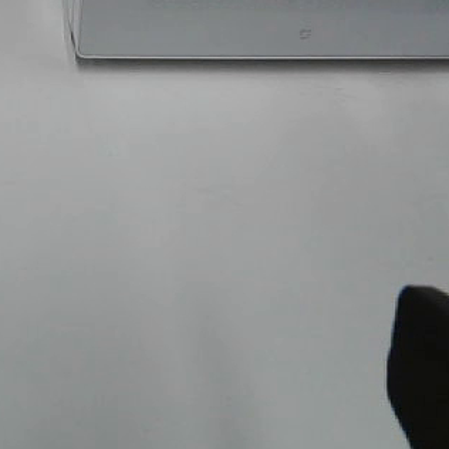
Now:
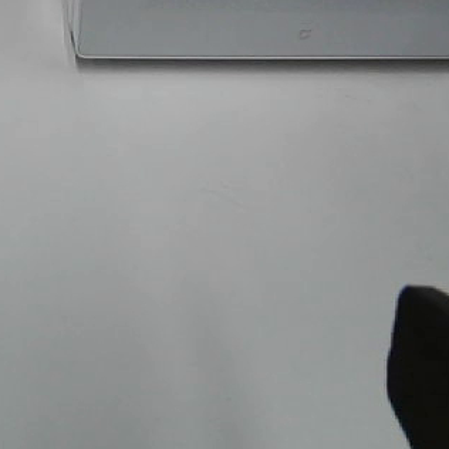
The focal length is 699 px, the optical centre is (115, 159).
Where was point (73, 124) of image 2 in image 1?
[73, 124]
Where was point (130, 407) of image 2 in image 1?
[129, 407]
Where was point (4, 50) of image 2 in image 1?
[5, 50]
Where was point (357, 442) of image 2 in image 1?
[357, 443]
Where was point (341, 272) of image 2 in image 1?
[341, 272]
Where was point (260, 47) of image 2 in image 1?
[261, 47]
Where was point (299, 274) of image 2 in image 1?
[299, 275]
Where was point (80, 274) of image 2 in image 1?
[80, 275]
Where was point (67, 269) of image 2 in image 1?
[67, 269]
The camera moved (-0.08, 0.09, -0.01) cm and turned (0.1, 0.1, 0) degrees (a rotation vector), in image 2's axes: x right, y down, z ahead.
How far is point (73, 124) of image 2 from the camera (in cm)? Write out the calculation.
Match in image 1: (73, 124)
Lens distortion: small
Without the rotation = (73, 124) rotated by (-0.1, -0.1, 0) degrees = (72, 125)
Shift in x = 72 - 73 = -1 px, too small to triangulate
Depth by eye ≈ 50.6 cm
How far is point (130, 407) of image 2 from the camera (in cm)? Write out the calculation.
Match in image 1: (129, 407)
Lens distortion: small
Without the rotation = (129, 407) rotated by (-0.1, -0.1, 0) degrees = (128, 408)
Shift in x = 128 - 130 = -2 px, too small to triangulate
Depth by eye ≈ 37.1 cm
